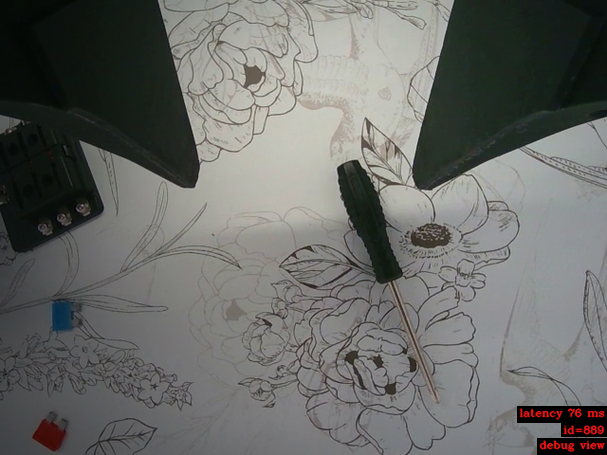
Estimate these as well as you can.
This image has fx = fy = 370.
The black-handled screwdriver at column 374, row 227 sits 8.4 in from the camera.
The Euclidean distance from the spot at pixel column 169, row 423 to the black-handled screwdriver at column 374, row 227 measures 7.0 in.
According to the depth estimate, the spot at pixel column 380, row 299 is 8.8 in from the camera.
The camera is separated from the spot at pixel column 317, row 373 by 8.8 in.
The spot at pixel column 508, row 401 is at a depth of 8.2 in.
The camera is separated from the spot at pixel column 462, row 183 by 8.7 in.
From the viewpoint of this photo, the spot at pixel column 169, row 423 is 9.2 in away.
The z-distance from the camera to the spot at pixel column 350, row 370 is 8.7 in.
